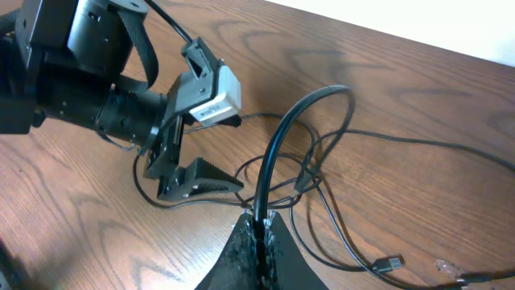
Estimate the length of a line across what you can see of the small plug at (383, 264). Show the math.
Real size ≈ 3.9 cm
Edge pixels: (371, 266), (403, 263)
Size in pixels = sqrt((403 - 371)^2 + (266 - 263)^2) = 32 px
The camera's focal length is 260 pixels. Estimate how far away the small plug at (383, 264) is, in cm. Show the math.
Depth = focal length * real size / size in pixels = 260 * 3.9 / 32 = 31.7 cm
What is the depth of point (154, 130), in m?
0.247
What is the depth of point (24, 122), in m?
0.190
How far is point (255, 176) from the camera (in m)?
0.434
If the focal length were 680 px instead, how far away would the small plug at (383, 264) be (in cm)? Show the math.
Depth = focal length * real size / size in pixels = 680 * 3.9 / 32 = 82.9 cm
